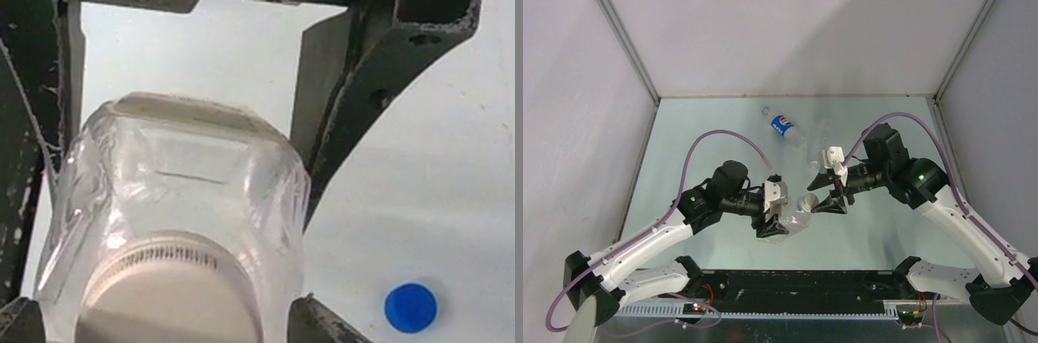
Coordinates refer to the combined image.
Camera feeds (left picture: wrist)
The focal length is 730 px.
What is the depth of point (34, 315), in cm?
13.9
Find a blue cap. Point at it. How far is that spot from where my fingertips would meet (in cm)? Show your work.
Where the fingertips would meet: pixel (162, 313), depth: about 14.9 cm
Blue cap: pixel (409, 306), depth: about 44.9 cm
Forward = object depth - fingertip depth = 44.9 - 14.9 = 30.0 cm
Right of the fingertips: about 15.1 cm
Down from the fingertips: about 3.2 cm
Straight-line distance = sqrt(forward^2 + right^2 + down^2) = sqrt(30.0^2 + 15.1^2 + 3.2^2) = 33.7 cm
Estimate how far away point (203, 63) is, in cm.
50.6
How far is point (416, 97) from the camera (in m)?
0.505
